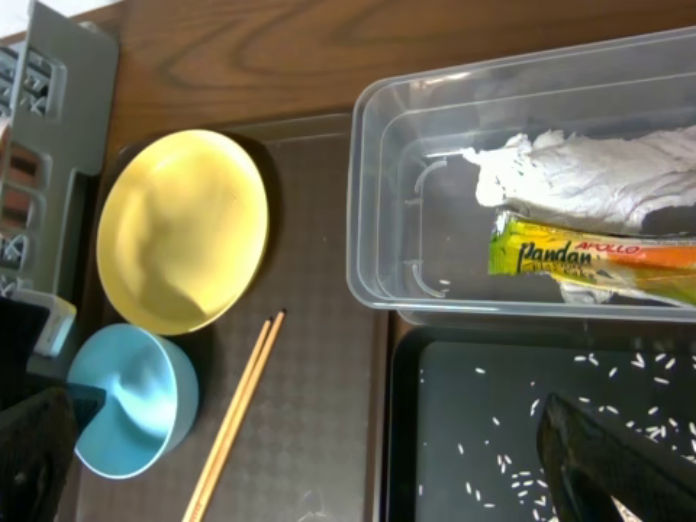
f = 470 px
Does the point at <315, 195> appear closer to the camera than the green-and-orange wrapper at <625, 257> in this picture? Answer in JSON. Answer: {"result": false}
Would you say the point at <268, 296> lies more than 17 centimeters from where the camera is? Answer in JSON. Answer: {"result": true}
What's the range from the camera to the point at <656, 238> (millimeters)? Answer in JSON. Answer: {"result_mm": 292}
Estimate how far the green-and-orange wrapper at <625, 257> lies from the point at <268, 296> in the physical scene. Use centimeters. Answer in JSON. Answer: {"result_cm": 24.6}
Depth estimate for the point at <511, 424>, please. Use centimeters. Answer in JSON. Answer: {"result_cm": 31.5}
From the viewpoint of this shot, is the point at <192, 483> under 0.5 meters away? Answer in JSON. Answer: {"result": true}
